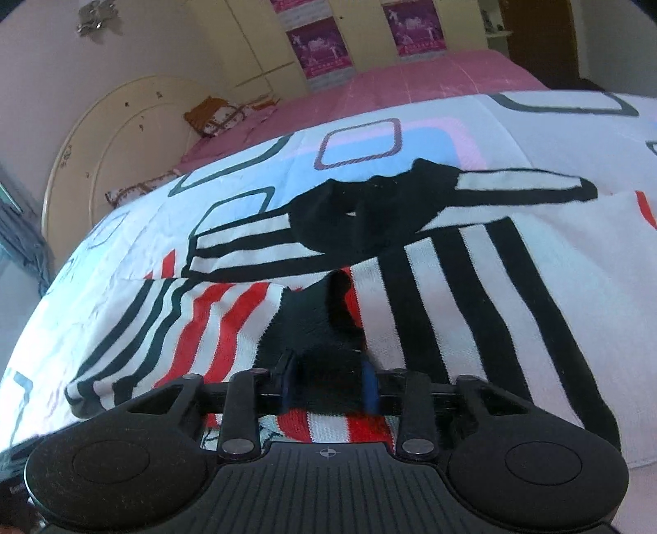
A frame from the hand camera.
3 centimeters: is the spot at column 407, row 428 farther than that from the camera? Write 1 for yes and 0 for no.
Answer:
1
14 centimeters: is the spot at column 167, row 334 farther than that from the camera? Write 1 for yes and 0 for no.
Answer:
1
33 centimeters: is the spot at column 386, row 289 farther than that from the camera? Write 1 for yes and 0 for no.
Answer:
0
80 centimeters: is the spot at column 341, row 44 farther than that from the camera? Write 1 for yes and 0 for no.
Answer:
1
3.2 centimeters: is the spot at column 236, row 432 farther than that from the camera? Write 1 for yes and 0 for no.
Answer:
1
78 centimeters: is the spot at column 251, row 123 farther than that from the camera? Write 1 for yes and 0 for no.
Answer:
1
